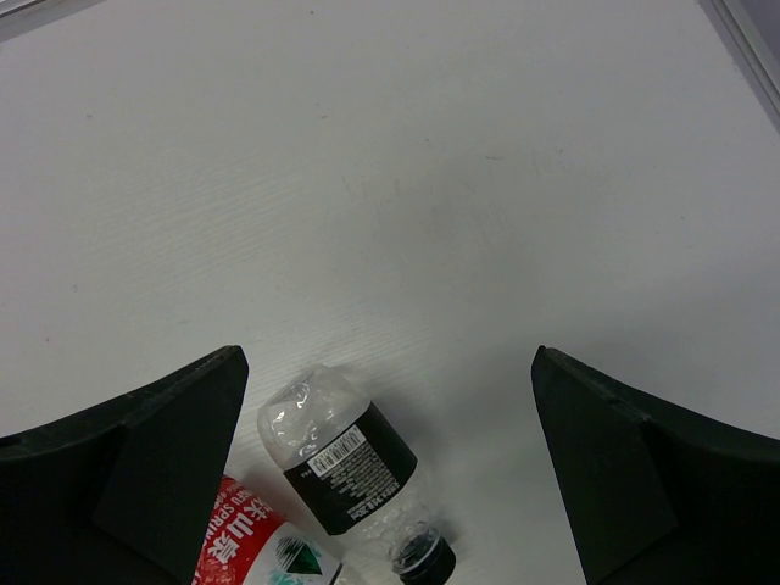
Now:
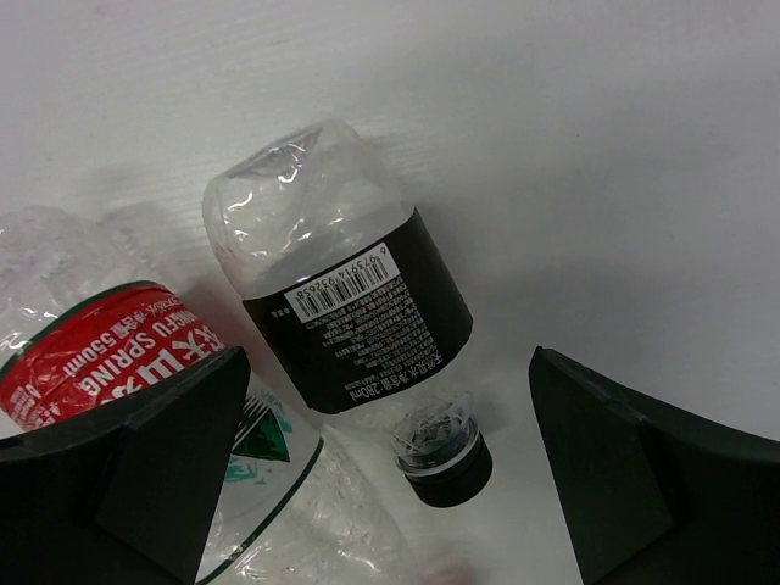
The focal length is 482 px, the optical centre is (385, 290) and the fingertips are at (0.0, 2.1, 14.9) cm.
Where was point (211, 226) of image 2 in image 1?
[263, 432]
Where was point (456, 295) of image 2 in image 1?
[403, 445]
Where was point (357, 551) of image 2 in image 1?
out of view
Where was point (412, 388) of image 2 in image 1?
[385, 505]
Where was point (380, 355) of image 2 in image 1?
[364, 487]
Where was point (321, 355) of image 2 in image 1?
[331, 495]
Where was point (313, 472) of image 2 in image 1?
[338, 582]
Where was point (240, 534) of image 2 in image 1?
out of view
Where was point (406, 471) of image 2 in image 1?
[397, 572]
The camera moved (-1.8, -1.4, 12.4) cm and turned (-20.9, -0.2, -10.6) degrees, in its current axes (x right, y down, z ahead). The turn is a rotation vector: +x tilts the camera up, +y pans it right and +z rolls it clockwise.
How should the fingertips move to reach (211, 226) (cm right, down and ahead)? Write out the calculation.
In image 1: (263, 432)
Lens distortion: small
With the camera's turn undone = (263, 432) rotated by (20.9, 0.2, 10.6) degrees = (261, 229)
Parallax in x = 261 - 211 = 50 px
Pixels from centre = 261 - 385 = -124 px
Depth = (focal length * move right - pixels from centre * move ahead) / parallax = (482 * (-1.8) - (-124) * 12.4) / 50 = (-867.6 - (-1537.6)) / 50 = 670 / 50 = 13.4 cm
Right of the camera = (x - centre x) * depth / focal length = (211 - 385) * 13.4 / 482 = -4.8 cm
Down from the camera = (y - centre y) * depth / focal length = (226 - 290) * 13.4 / 482 = -1.8 cm
From the fingertips = (right, down, depth) - fingertips = (-4.8, -1.8, 13.4) - (0.0, 2.1, 14.9) = (-4.8, -3.9, -1.5) cm
Between the fingers? no
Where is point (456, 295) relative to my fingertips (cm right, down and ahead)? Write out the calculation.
In image 1: (403, 445)
Lens distortion: small
With the camera's turn undone = (403, 445) rotated by (20.9, 0.2, 10.6) degrees = (392, 266)
Parallax in x = 392 - 456 = -64 px
Pixels from centre = 392 - 385 = 7 px
Depth = (focal length * move right - pixels from centre * move ahead) / parallax = (482 * (-1.8) - 7 * 12.4) / (-64) = (-867.6 - 86.8) / (-64) = -954.4 / (-64) = 14.9 cm
Right of the camera = (x - centre x) * depth / focal length = (456 - 385) * 14.9 / 482 = 2.2 cm
Down from the camera = (y - centre y) * depth / focal length = (295 - 290) * 14.9 / 482 = 0.2 cm
From the fingertips = (right, down, depth) - fingertips = (2.2, 0.2, 14.9) - (0.0, 2.1, 14.9) = (2.2, -1.9, 0.0) cm
Between the fingers? maybe
